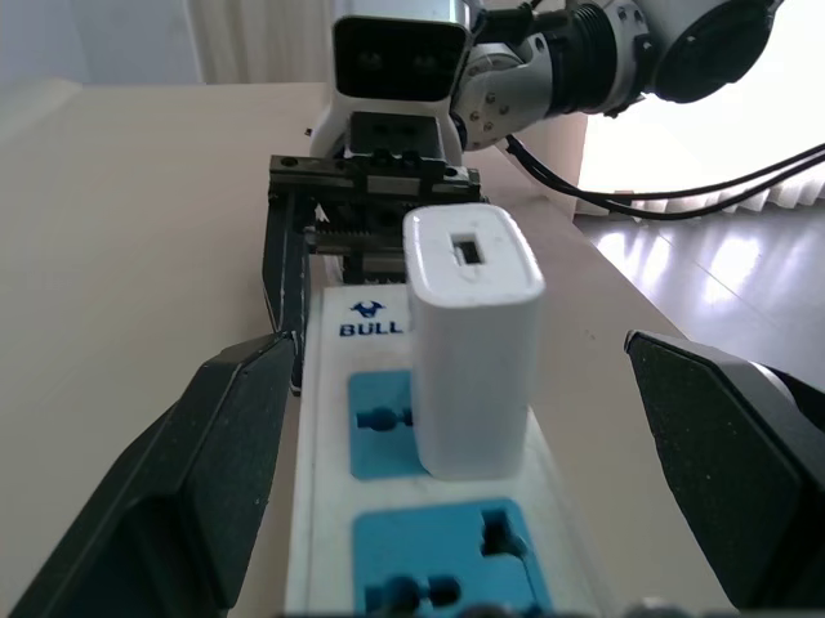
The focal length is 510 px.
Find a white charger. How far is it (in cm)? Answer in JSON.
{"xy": [469, 354], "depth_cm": 9.2}
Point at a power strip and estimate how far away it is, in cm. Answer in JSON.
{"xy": [426, 549], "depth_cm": 9.2}
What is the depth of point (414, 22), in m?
0.152
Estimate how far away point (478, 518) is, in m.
0.097
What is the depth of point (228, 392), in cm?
7.1
